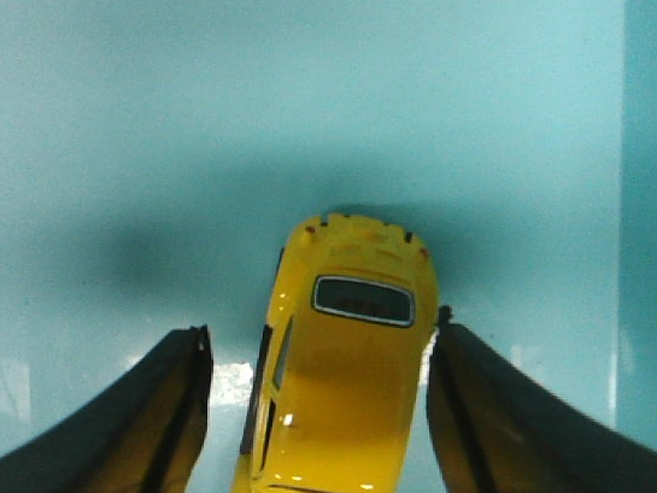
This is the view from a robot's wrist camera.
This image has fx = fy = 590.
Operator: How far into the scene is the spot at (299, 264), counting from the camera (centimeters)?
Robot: 16 cm
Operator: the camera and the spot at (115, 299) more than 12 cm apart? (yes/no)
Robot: Yes
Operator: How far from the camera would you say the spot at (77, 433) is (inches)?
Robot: 3 in
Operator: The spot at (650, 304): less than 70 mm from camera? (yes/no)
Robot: No
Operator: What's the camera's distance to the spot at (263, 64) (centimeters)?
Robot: 18 cm
